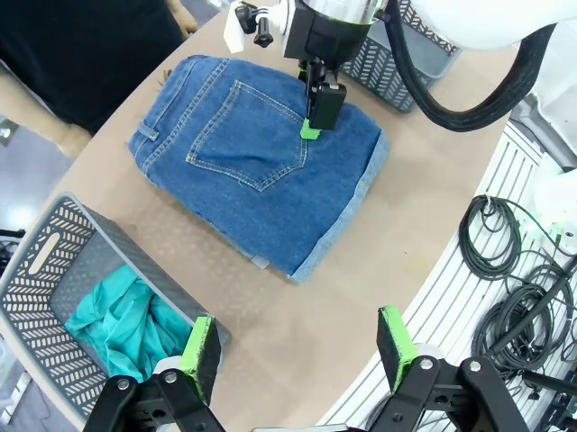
A straight line from the spot at [355, 250] to the shorts @ [262, 153] would be 19.8 centimetres long.
Measured point to point, the spot at [511, 413] and the spot at [431, 253] are 43.5 centimetres apart.
The spot at [355, 250] sits deeper in the scene than the spot at [511, 413], by 40.6 centimetres.
Taking depth into account, the spot at [43, 332] and the spot at [15, 274] are 10.1 centimetres apart.
The range from the camera to the shorts @ [262, 153] is 39.0 centimetres.
